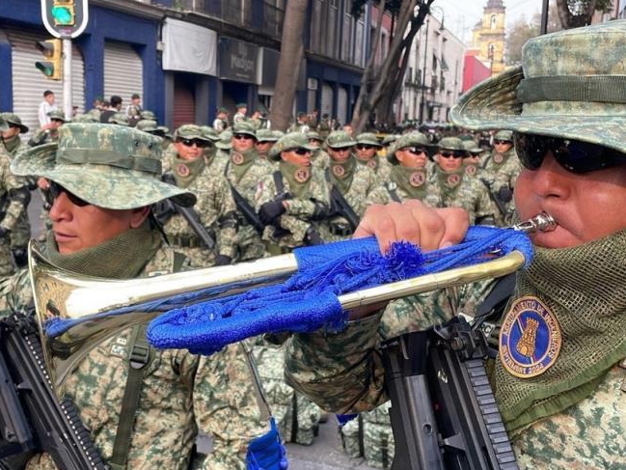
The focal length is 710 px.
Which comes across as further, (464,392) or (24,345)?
(24,345)

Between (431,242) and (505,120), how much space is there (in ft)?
1.17

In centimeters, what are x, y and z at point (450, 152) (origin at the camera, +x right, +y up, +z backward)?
(166, 99, -883)

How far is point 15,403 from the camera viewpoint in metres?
2.13

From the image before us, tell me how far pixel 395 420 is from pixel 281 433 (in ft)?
11.4

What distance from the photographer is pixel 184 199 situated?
2.99m

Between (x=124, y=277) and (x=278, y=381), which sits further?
(x=278, y=381)

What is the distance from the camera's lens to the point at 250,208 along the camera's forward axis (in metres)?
7.94

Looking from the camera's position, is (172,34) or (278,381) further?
(172,34)

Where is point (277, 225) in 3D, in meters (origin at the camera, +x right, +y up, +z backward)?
(-0.40, 0.11, -7.84)

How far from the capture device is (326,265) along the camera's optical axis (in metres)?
1.33

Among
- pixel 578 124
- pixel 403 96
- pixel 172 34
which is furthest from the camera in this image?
pixel 403 96

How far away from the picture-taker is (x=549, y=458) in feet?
5.12

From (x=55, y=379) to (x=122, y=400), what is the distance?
26 centimetres

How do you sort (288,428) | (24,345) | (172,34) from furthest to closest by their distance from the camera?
(172,34) → (288,428) → (24,345)

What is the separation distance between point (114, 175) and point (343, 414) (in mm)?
1218

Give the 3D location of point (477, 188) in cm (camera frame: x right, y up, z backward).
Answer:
(202, 57, -900)

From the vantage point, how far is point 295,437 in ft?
16.6

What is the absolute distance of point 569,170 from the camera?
148cm

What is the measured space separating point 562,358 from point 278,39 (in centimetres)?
3106

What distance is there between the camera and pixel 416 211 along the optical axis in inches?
56.9

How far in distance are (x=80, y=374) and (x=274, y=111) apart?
50.8 ft

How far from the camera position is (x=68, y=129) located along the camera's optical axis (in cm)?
260
